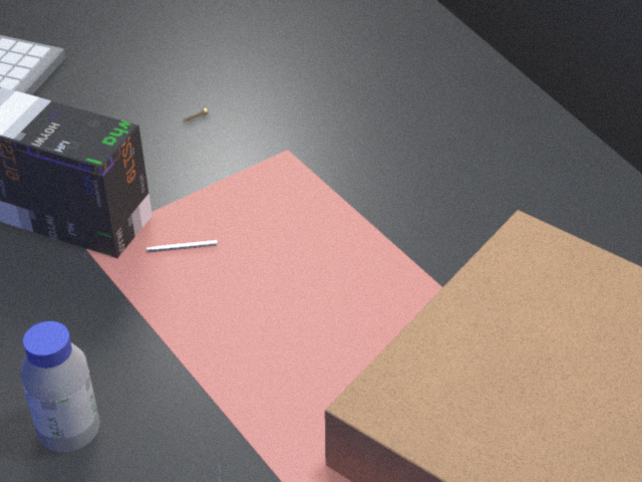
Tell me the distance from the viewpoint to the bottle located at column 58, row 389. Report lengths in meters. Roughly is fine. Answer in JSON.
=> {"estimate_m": 0.79}
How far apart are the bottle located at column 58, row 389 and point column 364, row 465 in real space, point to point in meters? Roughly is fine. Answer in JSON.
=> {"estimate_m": 0.21}
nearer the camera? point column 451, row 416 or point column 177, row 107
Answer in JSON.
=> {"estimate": "point column 451, row 416"}
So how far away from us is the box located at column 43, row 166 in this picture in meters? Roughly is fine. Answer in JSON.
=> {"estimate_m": 0.94}
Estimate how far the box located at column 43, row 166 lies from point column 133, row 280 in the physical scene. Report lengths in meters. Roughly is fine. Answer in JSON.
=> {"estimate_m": 0.11}
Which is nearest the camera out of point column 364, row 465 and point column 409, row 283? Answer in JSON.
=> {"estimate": "point column 364, row 465"}
